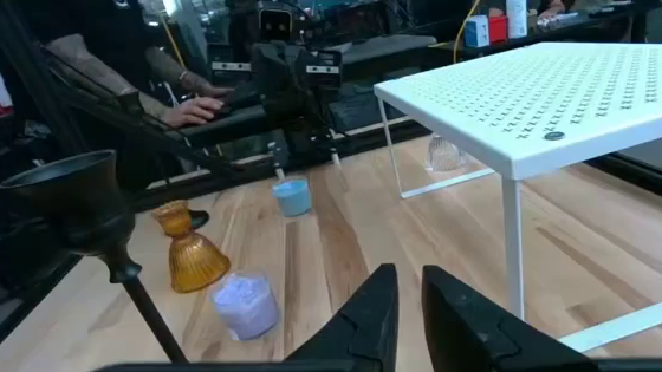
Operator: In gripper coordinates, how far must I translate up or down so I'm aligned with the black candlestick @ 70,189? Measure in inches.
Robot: up 0.9 in
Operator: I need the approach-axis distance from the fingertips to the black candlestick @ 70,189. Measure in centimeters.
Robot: around 1.4 cm
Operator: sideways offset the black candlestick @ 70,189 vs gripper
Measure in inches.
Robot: left 4.1 in
